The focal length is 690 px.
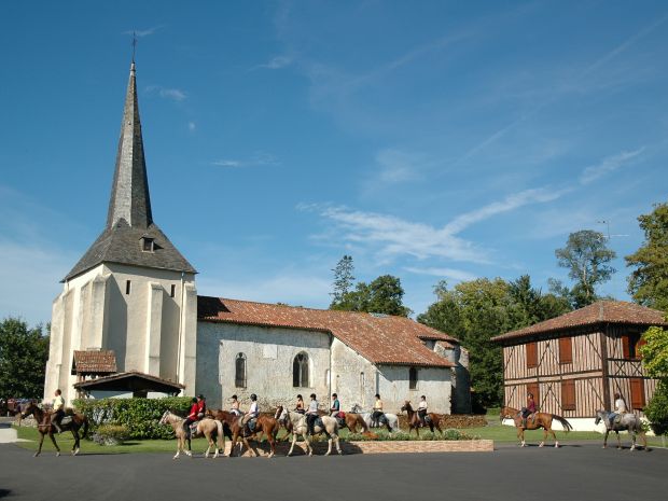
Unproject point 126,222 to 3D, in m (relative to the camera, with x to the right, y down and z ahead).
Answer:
(-13.17, -1.78, 43.43)

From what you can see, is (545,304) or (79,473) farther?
(545,304)

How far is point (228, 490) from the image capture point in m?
13.6

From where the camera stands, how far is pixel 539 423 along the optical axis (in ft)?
88.9

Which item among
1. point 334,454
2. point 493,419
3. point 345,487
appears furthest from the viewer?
point 493,419

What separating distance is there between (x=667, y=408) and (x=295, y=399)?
22.5 m

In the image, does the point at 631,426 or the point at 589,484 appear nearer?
the point at 589,484

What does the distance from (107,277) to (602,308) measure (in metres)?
29.0

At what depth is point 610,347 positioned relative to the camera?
39.1 metres

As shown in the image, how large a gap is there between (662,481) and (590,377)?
77.8ft

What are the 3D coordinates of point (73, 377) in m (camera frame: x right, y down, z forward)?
(-15.03, 7.35, 39.47)

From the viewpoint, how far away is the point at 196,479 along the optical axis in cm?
1512

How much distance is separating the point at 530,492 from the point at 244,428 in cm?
1043

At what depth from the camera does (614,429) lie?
26.6 m

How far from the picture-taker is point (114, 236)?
42.2 metres

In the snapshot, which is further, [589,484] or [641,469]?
[641,469]

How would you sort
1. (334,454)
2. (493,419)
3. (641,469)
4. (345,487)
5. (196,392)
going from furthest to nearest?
(493,419) → (196,392) → (334,454) → (641,469) → (345,487)

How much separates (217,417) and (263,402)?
21.7 metres

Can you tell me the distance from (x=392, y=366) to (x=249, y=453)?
80.4ft

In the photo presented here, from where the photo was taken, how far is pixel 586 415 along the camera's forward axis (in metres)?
39.6

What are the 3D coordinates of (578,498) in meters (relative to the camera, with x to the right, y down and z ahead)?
(4.78, 4.86, 13.52)

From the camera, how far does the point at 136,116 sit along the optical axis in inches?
1797

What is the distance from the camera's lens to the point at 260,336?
1762 inches
